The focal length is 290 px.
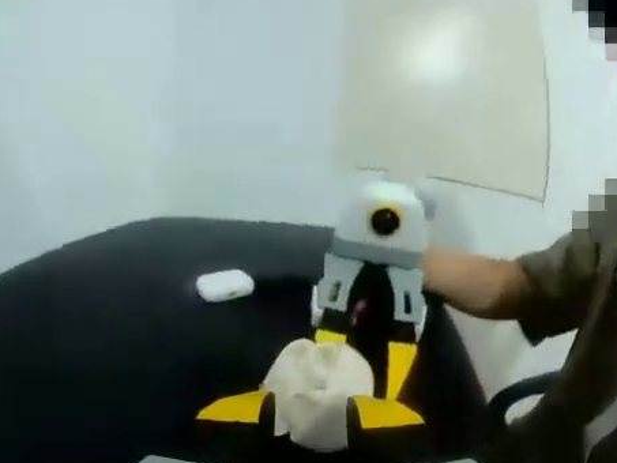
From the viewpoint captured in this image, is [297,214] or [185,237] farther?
[297,214]

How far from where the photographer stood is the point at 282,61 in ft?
2.03

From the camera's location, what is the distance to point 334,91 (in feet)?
2.04

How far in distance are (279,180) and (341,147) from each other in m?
0.17

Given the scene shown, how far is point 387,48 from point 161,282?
2.203 feet

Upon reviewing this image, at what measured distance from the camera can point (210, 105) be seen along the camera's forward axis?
67.2 centimetres

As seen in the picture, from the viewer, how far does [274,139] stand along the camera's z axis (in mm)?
672

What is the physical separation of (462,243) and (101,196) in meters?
0.88

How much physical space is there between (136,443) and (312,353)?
0.11 m

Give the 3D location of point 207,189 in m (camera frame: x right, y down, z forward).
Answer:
(-0.266, -0.114, 0.729)

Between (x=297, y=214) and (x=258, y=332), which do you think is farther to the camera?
(x=297, y=214)

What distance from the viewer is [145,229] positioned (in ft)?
1.96

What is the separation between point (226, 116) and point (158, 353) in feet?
2.07

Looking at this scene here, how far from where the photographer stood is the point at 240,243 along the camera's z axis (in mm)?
511

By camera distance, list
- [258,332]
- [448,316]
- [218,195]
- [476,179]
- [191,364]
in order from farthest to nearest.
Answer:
[218,195] → [476,179] → [448,316] → [258,332] → [191,364]

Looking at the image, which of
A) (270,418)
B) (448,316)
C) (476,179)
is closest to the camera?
(270,418)

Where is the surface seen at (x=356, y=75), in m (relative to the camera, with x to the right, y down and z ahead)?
(0.110, -0.370, 0.604)

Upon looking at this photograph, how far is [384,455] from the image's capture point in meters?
0.06

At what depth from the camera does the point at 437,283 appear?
0.31 metres

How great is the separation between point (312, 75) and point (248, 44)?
0.20 meters

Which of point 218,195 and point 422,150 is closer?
point 422,150

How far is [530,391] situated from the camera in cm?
31.3

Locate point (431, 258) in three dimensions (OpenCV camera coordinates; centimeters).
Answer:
(14.5, 2.9, 31.9)
